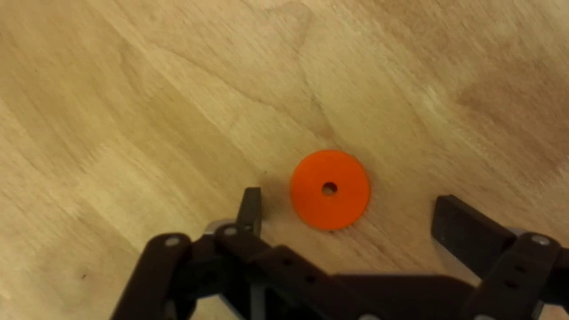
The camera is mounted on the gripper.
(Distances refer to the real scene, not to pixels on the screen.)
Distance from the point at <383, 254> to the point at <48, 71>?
Straight line: 19.1 cm.
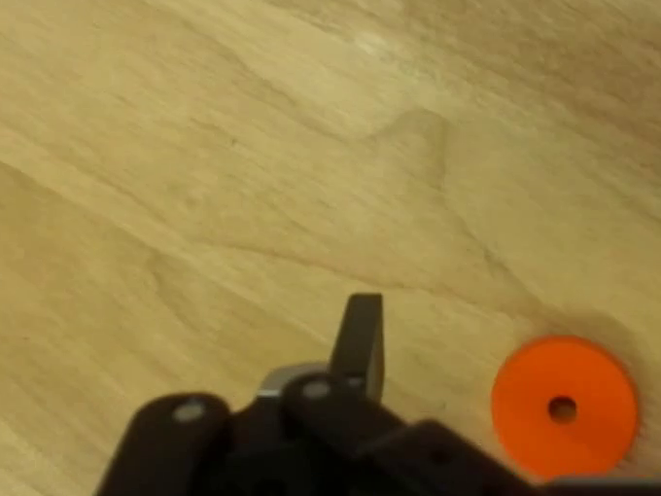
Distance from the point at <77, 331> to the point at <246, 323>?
Straight line: 5.3 cm.
